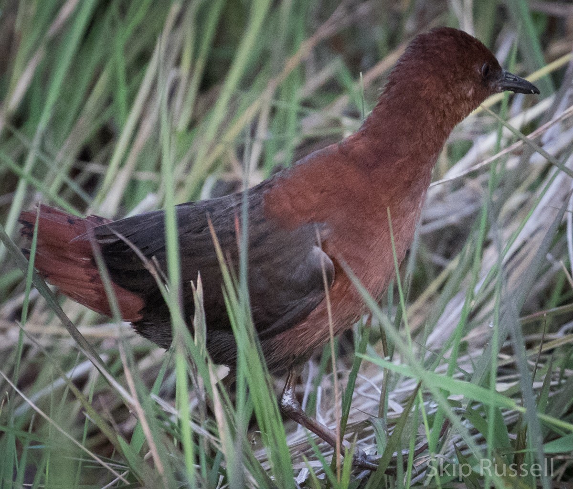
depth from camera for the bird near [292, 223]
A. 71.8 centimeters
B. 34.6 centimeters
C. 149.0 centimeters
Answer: B.
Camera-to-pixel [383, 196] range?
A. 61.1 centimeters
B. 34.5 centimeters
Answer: B.
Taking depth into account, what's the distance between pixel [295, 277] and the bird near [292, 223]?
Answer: 1.8 centimeters
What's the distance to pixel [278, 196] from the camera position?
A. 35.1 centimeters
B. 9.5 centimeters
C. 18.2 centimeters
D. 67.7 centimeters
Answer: A.
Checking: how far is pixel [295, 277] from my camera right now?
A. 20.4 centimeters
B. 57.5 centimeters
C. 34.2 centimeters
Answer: C.
